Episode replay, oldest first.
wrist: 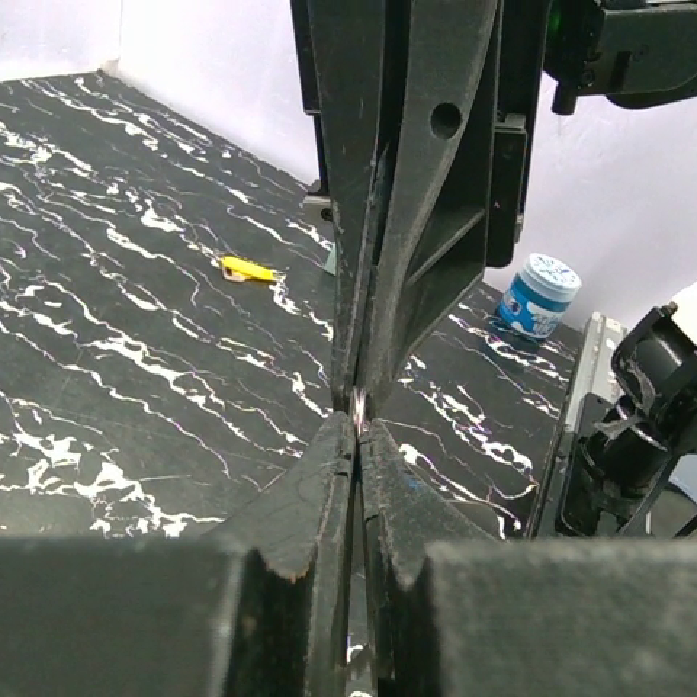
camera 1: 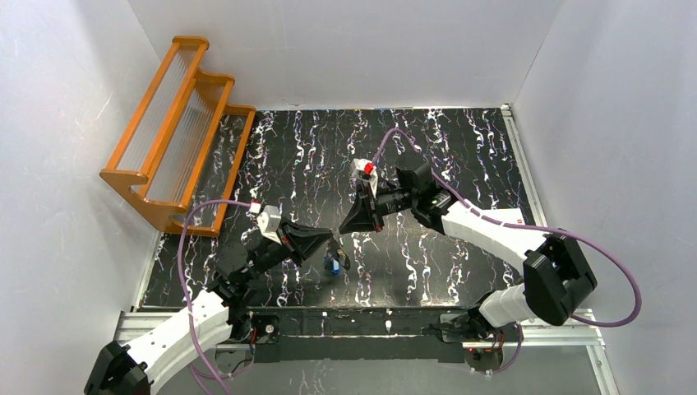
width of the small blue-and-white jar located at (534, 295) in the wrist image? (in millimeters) I'd put it at 65 mm.
